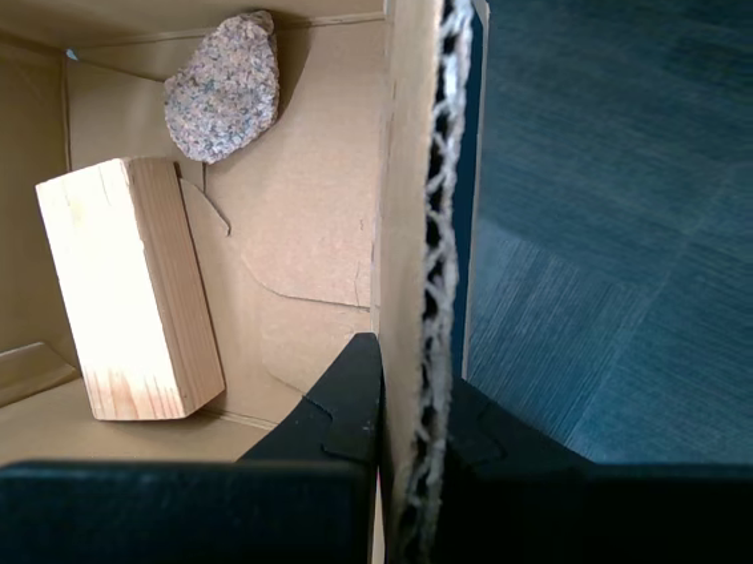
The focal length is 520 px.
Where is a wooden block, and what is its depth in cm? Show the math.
Position in the image: (116, 220)
Edges: (101, 164), (165, 418)
Apparent size = sqrt((165 - 101)**2 + (418 - 164)**2) = 262 px
Real size ~ 12.0 cm
Distance from the camera = focal length * real size / apparent size = 520 * 12.0 / 262 = 23.8 cm
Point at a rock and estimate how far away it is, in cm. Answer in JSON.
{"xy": [222, 99], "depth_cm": 22.8}
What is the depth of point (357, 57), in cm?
21.9
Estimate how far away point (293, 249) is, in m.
0.24
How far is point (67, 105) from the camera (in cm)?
27.3
